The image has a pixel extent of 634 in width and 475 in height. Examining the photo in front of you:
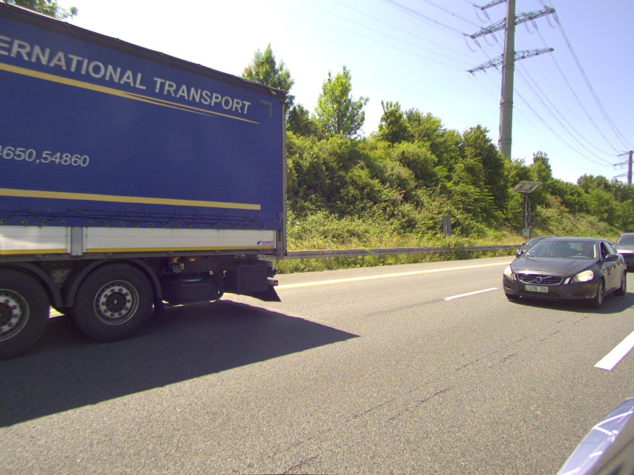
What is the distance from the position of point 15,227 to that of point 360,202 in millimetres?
23110

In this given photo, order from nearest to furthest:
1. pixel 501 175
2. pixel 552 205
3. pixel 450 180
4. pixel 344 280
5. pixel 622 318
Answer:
pixel 622 318 → pixel 344 280 → pixel 450 180 → pixel 501 175 → pixel 552 205

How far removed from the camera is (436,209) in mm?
30879

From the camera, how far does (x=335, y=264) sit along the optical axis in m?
17.1

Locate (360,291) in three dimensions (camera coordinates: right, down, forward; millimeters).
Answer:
(1115, 1321, 10206)

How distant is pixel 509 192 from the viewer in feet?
158

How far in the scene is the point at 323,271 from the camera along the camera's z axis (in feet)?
49.7

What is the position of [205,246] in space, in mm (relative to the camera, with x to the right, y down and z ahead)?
(-1741, 137, 6037)

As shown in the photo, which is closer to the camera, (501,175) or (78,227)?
(78,227)

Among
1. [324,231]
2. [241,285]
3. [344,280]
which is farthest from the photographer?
[324,231]

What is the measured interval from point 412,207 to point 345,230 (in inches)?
309

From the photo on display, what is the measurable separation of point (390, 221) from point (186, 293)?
20584mm

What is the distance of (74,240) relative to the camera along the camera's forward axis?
4.99 meters

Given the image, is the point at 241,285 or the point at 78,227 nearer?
the point at 78,227

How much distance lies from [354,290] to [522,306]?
3.71 meters

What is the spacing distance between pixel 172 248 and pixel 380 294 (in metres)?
5.59

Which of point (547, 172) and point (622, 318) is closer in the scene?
point (622, 318)

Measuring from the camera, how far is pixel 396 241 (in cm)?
2212

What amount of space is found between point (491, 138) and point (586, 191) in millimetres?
49944

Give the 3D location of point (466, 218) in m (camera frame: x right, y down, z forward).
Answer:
(13.04, -1.60, 35.42)

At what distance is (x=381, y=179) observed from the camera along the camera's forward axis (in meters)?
30.0

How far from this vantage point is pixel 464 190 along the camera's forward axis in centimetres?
3731

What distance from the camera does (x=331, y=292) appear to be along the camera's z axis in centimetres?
989
